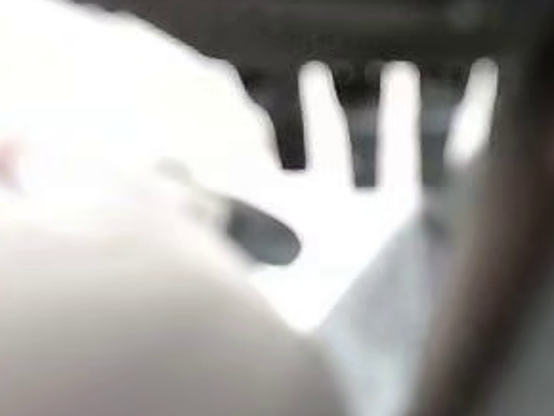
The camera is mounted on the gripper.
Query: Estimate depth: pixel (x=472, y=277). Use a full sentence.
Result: The distance from the camera to pixel (x=472, y=277) is 6.4cm.
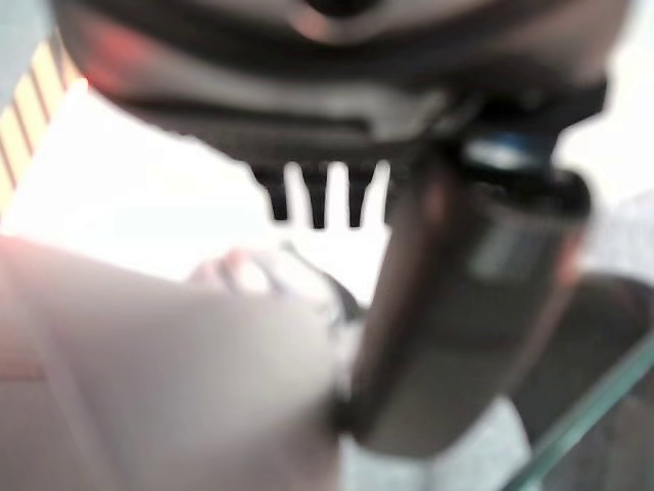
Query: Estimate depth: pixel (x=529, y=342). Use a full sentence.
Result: The distance from the camera to pixel (x=529, y=342) is 6.5cm.
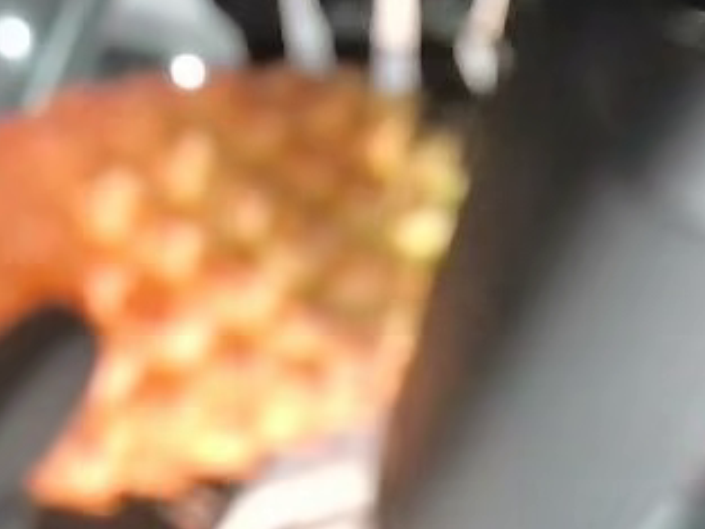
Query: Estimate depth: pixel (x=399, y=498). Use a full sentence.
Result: The distance from the camera to pixel (x=399, y=498) is 9.9cm.
